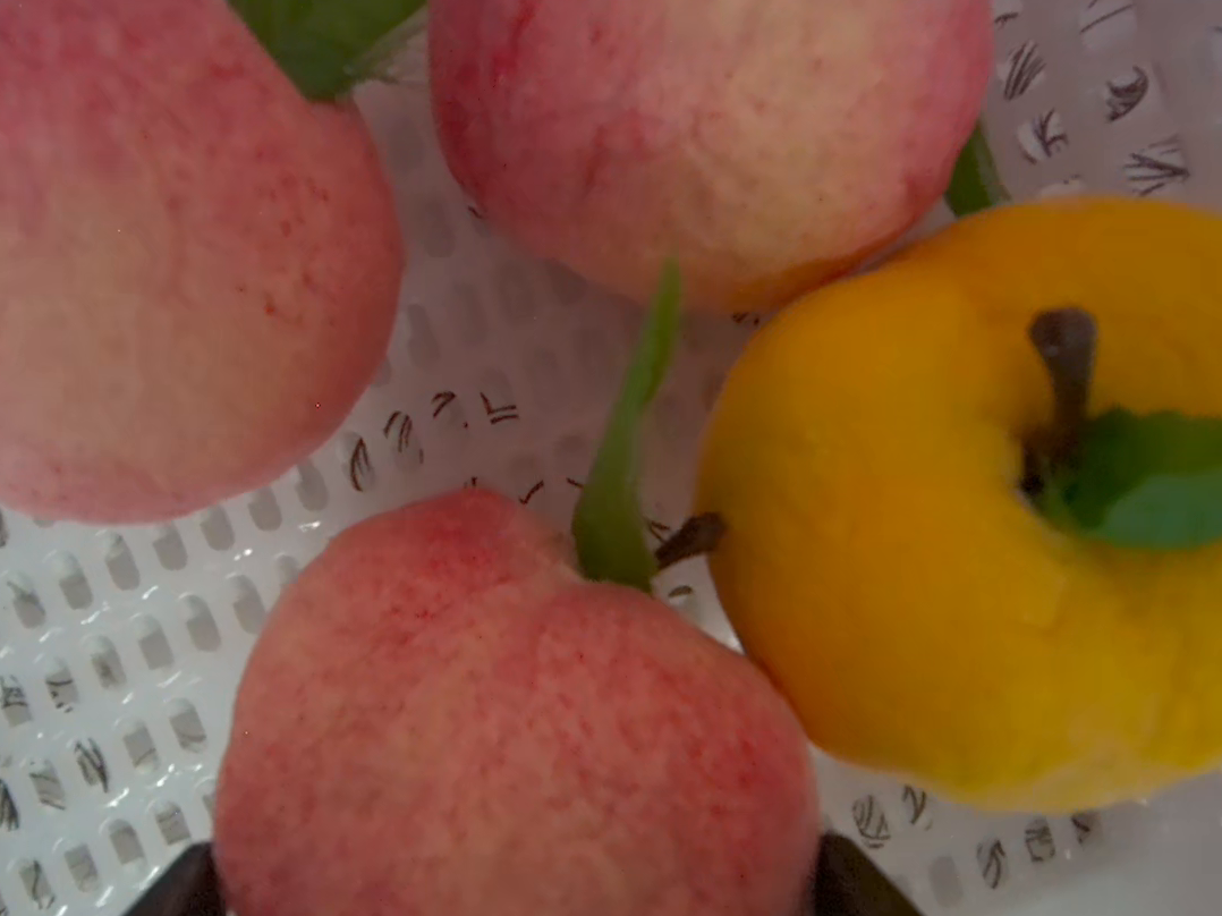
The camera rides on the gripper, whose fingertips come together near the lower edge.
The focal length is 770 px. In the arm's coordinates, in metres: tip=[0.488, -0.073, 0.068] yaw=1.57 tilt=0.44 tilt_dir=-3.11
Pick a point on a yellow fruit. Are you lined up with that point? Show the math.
Yellow fruit: at (1038, 553)
Going straight down, the gripper lands at: (520, 889)
Gap right in the picture: about 0.053 m
Gap up in the picture: about 0.042 m
Picture right, in the arm's axes = (cos(yaw), sin(yaw)) = (cos(1.57), sin(1.57)) = (0.001, 1.000)
Picture up, in the arm's axes = (-sin(yaw), cos(yaw)) = (-1.000, 0.001)
Move = gap right * picture right + gap up * picture up = 0.053 * (0.001, 1.000) + 0.042 * (-1.000, 0.001) = (-0.042, 0.053) m
Goal = tip + move = (0.488, -0.073) + (-0.042, 0.053) = (0.446, -0.020) m
Length of the move = sqrt((-0.042)^2 + 0.053^2) = 0.068 m
Lined up (within 0.02 m)? 0.068 >= 0.02, so no
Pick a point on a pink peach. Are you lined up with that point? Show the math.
Pink peach: at (505, 787)
Going straight down, the gripper lands at: (520, 889)
Gap right in the picture: about -0.002 m
Gap up in the picture: about 0.021 m
Picture right, in the arm's axes = (cos(yaw), sin(yaw)) = (cos(1.57), sin(1.57)) = (0.001, 1.000)
Picture up, in the arm's axes = (-sin(yaw), cos(yaw)) = (-1.000, 0.001)
Move = gap right * picture right + gap up * picture up = -0.002 * (0.001, 1.000) + 0.021 * (-1.000, 0.001) = (-0.021, -0.002) m
Goal = tip + move = (0.488, -0.073) + (-0.021, -0.002) = (0.467, -0.075) m
Length of the move = sqrt((-0.021)^2 + (-0.002)^2) = 0.021 m
Lined up (within 0.02 m)? 0.021 >= 0.02, so no
